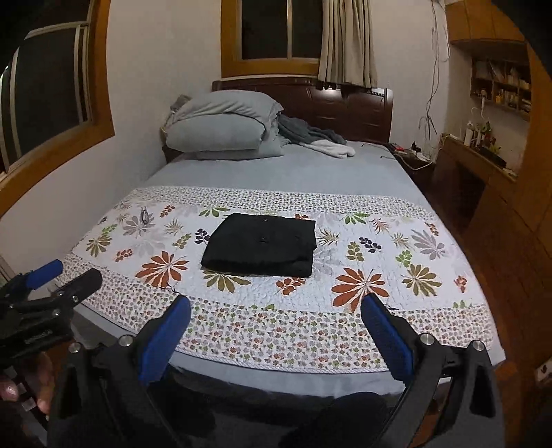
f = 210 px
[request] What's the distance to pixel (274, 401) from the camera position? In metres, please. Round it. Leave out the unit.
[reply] 0.37
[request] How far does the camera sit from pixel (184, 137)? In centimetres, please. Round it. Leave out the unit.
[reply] 123
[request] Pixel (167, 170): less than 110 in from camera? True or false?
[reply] true
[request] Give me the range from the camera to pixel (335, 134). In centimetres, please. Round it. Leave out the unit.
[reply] 150
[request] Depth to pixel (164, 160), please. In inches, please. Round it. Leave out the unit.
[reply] 79
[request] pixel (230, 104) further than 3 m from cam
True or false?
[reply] false
